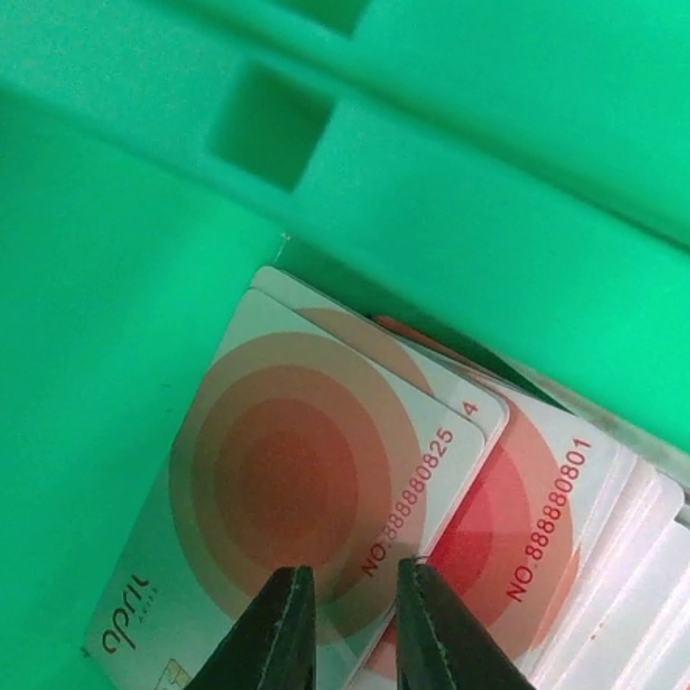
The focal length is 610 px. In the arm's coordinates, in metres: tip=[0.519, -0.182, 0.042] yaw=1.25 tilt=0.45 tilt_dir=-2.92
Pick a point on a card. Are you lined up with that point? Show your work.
Card: pixel (312, 458)
Going straight down, the gripper lands at: (356, 601)
Error right in the image ≈ -0.009 m
Error up in the image ≈ 0.021 m
Image right, in the arm's axes = (cos(yaw), sin(yaw)) = (cos(1.25), sin(1.25)) = (0.315, 0.949)
Image up, in the arm's axes = (-sin(yaw), cos(yaw)) = (-0.949, 0.315)
Move = error right · image right + error up · image up = -0.009 · (0.315, 0.949) + 0.021 · (-0.949, 0.315) = (-0.023, -0.002) m
Goal = tip + move = (0.519, -0.182) + (-0.023, -0.002) = (0.496, -0.184) m
Distance to move = √((-0.023)² + (-0.002)²) = 0.023 m
Lined up (within 0.02 m)? 0.023 ≥ 0.02, so no
